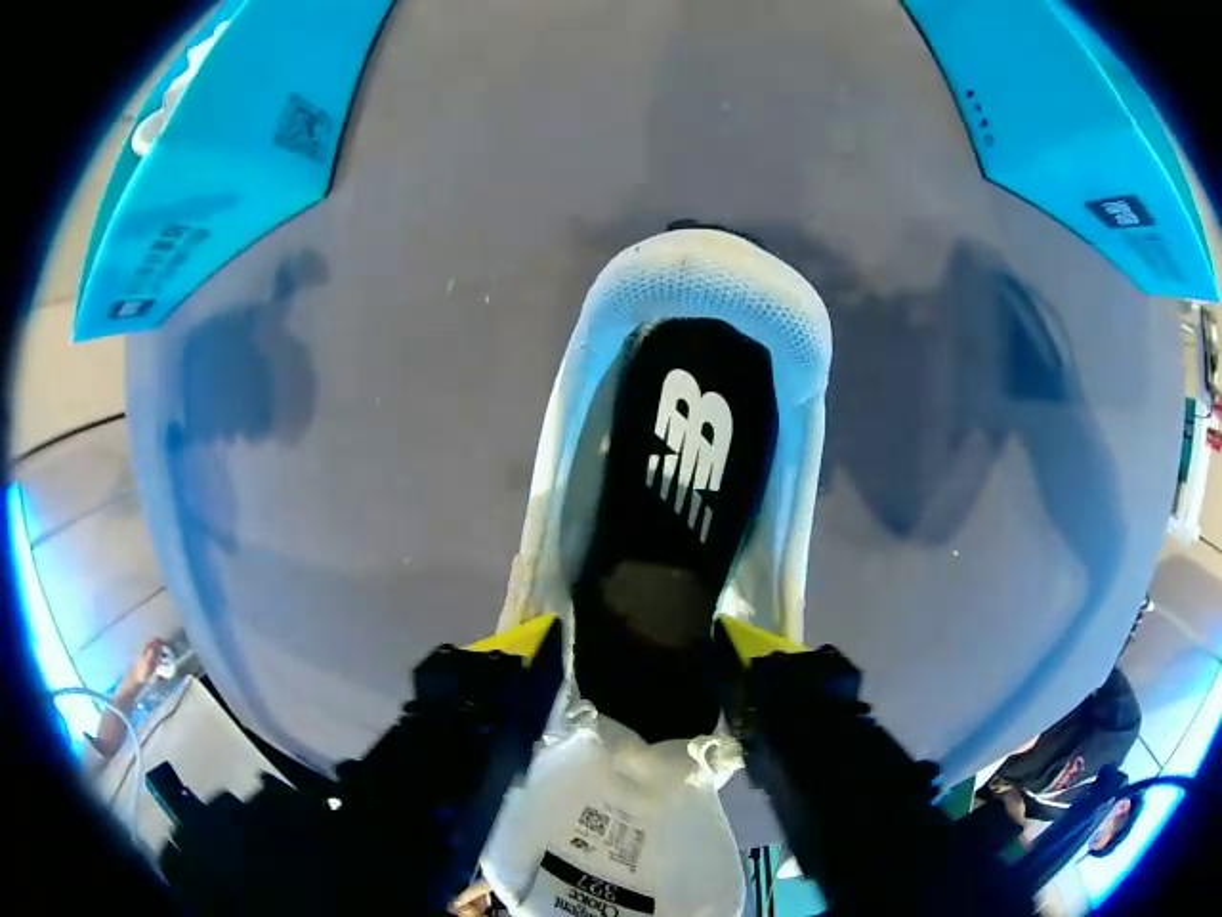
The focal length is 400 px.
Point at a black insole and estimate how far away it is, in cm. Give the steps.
Pixel: (694, 425)
Endpoints: (599, 512), (740, 543)
Size in pixels = sqrt((740 - 599)^2 + (543 - 512)^2) = 144 px
Physical size: about 5.3 cm
Distance = focal length * physical size / size in pixels = 400 * 5.3 / 144 = 14.7 cm
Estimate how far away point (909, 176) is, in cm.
13.7
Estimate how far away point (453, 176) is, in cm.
14.9
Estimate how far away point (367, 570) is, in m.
0.208
